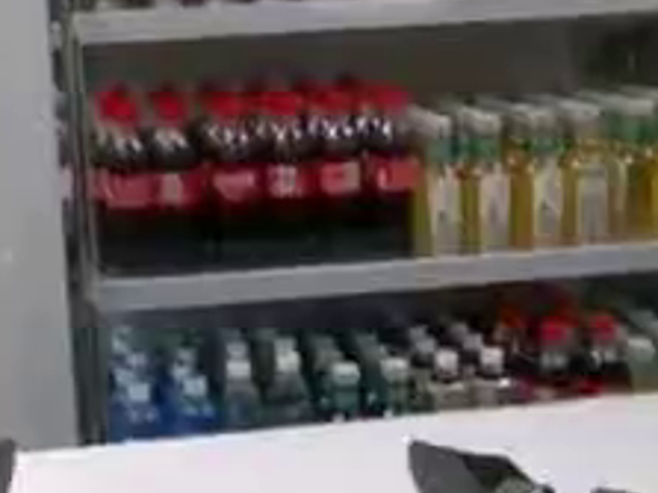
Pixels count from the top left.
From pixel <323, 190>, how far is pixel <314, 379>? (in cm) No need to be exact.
About 29 centimeters.
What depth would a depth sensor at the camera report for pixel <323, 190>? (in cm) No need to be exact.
About 134 centimeters.
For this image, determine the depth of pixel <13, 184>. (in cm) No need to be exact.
About 176 centimeters.
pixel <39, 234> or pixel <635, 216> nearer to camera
Pixel <635, 216>.
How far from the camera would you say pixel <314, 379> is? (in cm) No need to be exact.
About 145 centimeters.
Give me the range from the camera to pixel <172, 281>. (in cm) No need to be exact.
About 127 centimeters.
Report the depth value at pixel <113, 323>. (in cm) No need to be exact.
About 152 centimeters.
